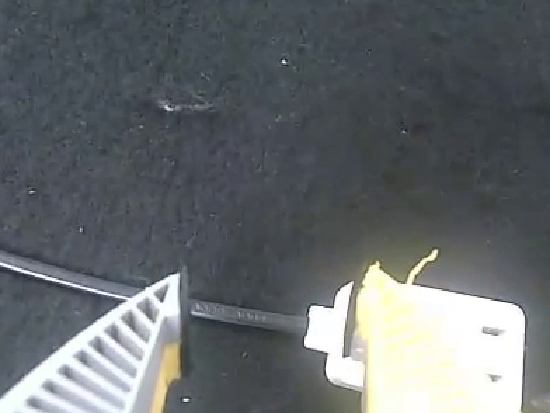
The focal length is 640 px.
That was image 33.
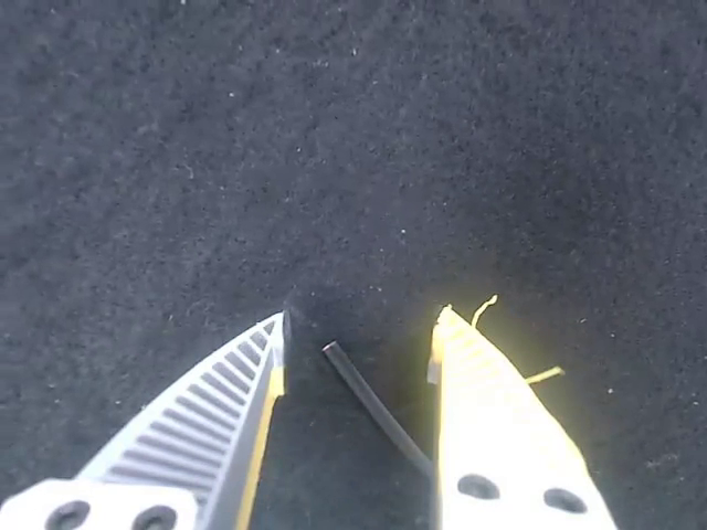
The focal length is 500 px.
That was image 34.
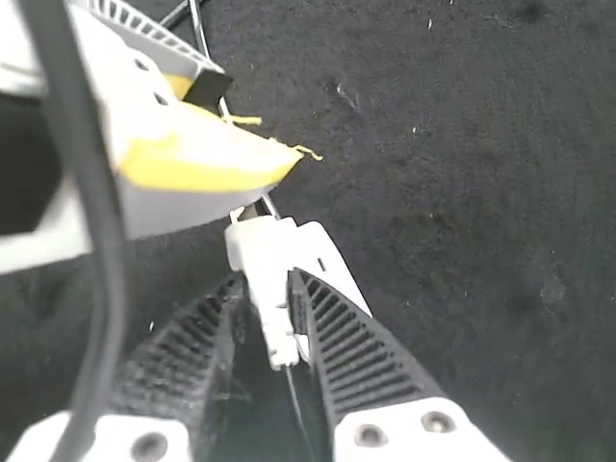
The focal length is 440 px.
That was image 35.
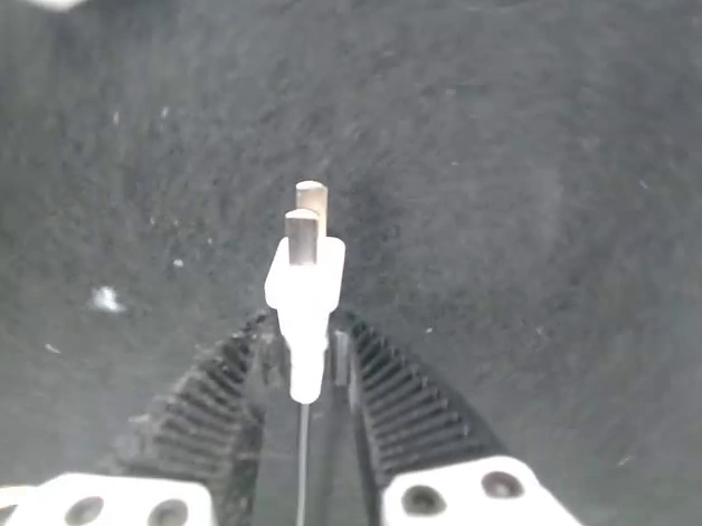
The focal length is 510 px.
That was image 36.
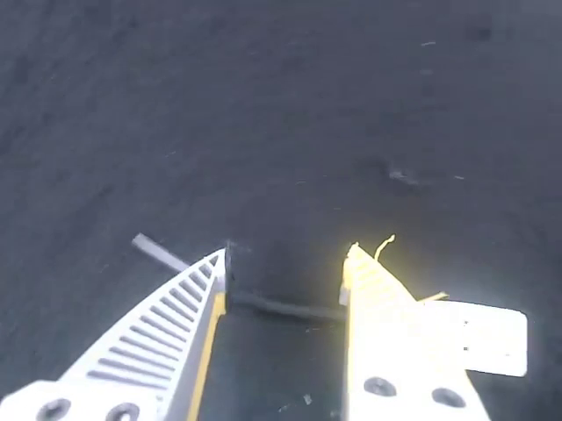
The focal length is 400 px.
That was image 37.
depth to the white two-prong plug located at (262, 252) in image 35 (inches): 5.2
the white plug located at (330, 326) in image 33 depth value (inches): 6.9
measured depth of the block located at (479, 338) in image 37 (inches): 7.7
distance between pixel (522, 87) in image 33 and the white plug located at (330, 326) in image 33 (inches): 4.1
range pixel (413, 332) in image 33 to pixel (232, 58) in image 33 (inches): 5.1
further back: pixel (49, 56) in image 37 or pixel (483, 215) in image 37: pixel (483, 215) in image 37
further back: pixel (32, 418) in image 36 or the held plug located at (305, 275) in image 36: pixel (32, 418) in image 36
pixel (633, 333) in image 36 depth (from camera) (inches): 5.8
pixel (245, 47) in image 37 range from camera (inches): 8.2
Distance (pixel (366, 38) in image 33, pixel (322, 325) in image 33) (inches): 3.7
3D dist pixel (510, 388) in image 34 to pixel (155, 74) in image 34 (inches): 4.1
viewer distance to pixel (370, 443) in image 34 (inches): 5.5
